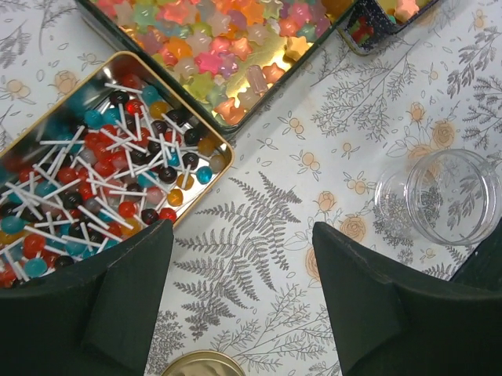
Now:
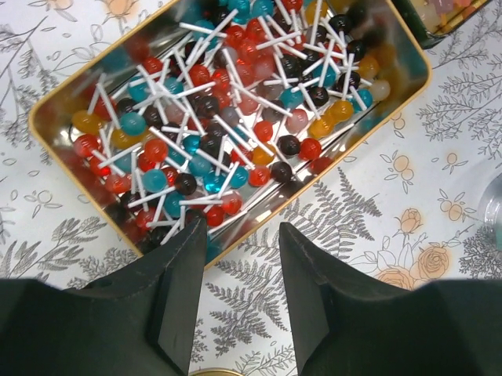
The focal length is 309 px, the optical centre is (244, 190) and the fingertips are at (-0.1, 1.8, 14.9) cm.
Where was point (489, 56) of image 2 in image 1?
[355, 67]
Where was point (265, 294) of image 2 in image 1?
[223, 282]
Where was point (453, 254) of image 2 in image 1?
[367, 220]
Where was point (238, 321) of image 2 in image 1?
[205, 308]
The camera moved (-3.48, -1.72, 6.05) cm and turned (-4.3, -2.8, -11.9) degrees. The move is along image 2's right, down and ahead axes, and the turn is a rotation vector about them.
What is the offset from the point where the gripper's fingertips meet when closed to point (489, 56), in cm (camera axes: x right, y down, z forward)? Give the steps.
In image 1: (355, 67)
Lens distortion: small
With the camera's turn undone = (355, 67) rotated by (4.3, 2.8, 11.9) degrees = (403, 65)
Disparity in x = 403 − 489 = -86 px
Pixels from centre = 403 − 244 = 159 px
Depth = (focal length × move right − pixels from centre × move ahead) ÷ disparity = (309 × (-3.48) − 159 × 6.05) ÷ (-86) = (-1075.32 − 961.95) ÷ (-86) = -2037.27 ÷ (-86) = 23.7 cm
Right of the camera ≈ 19.1 cm
Down from the camera ≈ -10.5 cm
From the fingertips = (right, down, depth) − fingertips = (19.1, -10.5, 23.7) − (-0.1, 1.8, 14.9) = (19.2, -12.3, 8.8) cm
Between the fingers? no
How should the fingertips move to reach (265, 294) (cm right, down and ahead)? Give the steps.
In image 1: (223, 282)
Lens distortion: small
With the camera's turn undone = (223, 282) rotated by (4.3, 2.8, 11.9) degrees = (223, 253)
Disparity in x = 223 − 265 = -42 px
Pixels from centre = 223 − 244 = -21 px
Depth = (focal length × move right − pixels from centre × move ahead) ÷ disparity = (309 × (-3.48) − (-21) × 6.05) ÷ (-42) = (-1075.32 − (-127.05)) ÷ (-42) = -948.27 ÷ (-42) = 22.6 cm
Right of the camera = (x − centre x) × depth ÷ focal length = (265 − 244) × 22.6 ÷ 309 = 1.5 cm
Down from the camera = (y − centre y) × depth ÷ focal length = (294 − 190) × 22.6 ÷ 309 = 7.6 cm
From the fingertips = (right, down, depth) − fingertips = (1.5, 7.6, 22.6) − (-0.1, 1.8, 14.9) = (1.6, 5.8, 7.7) cm
Between the fingers? no
